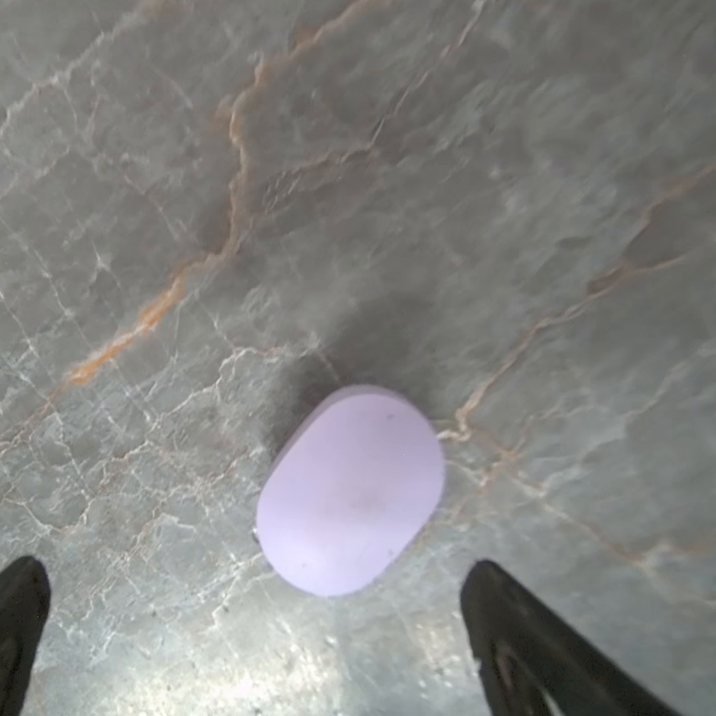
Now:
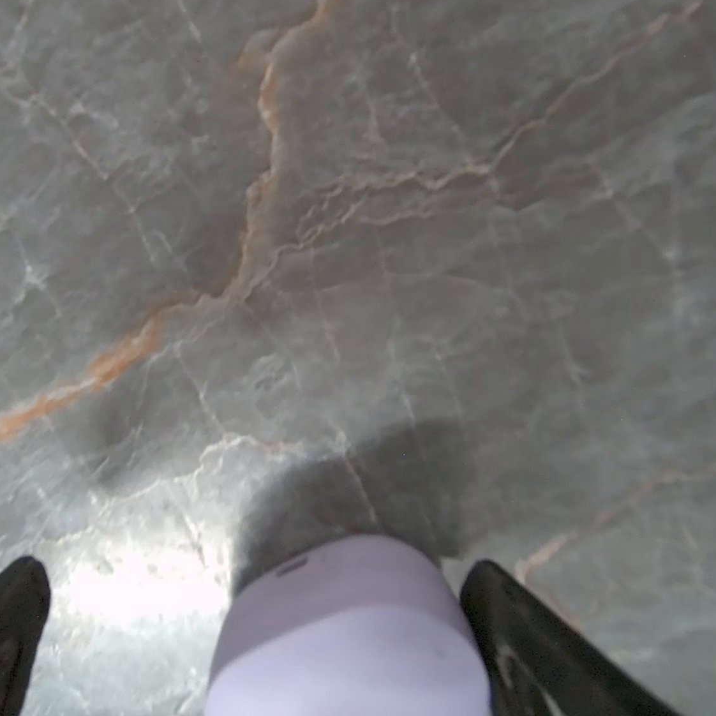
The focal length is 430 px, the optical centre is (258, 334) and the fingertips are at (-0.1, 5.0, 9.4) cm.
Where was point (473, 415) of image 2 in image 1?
[398, 302]
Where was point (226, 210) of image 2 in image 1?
[218, 199]
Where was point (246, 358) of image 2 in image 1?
[242, 291]
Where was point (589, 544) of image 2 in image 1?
[504, 385]
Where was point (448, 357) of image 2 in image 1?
[372, 266]
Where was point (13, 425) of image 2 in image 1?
[90, 370]
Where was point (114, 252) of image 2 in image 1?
[152, 237]
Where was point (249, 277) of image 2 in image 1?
[236, 238]
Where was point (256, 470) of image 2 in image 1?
[259, 372]
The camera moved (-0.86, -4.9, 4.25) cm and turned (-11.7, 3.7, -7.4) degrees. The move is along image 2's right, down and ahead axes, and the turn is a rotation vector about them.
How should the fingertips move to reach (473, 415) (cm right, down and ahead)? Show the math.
Match in image 1: (398, 302)
Lens distortion: small
Without the rotation = (398, 302) rotated by (11.7, -3.7, 7.4) degrees = (381, 230)
Shift in y = 230 - 415 = -185 px
Pixels from centre = 230 - 334 = -104 px
Depth = (focal length · move down - pixels from centre · move ahead) / shift = (430 · (-4.9) - (-104) · 4.25) / (-185) = (-2107 - (-442)) / (-185) = -1665 / (-185) = 9.0 cm
Right of the camera = (x - centre x) · depth / focal length = (473 - 258) · 9.0 / 430 = 4.5 cm
Down from the camera = (y - centre y) · depth / focal length = (415 - 334) · 9.0 / 430 = 1.7 cm
From the fingertips = (right, down, depth) - fingertips = (4.5, 1.7, 9.0) - (-0.1, 5.0, 9.4) = (4.6, -3.3, -0.4) cm
If I closed now, would that point be between the fingertips? no
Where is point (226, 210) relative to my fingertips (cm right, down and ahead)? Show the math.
Match in image 1: (218, 199)
Lens distortion: small
Without the rotation = (218, 199) rotated by (11.7, -3.7, 7.4) degrees = (210, 87)
Shift in y = 87 - 210 = -123 px
Pixels from centre = 87 - 334 = -247 px
Depth = (focal length · move down - pixels from centre · move ahead) / shift = (430 · (-4.9) - (-247) · 4.25) / (-123) = (-2107 - (-1049.75)) / (-123) = -1057.25 / (-123) = 8.6 cm
Right of the camera ≈ -0.6 cm
Down from the camera ≈ -2.3 cm
From the fingertips = (right, down, depth) - fingertips = (-0.6, -2.3, 8.6) - (-0.1, 5.0, 9.4) = (-0.5, -7.3, -0.8) cm
If I closed now, would that point be between the fingertips? no
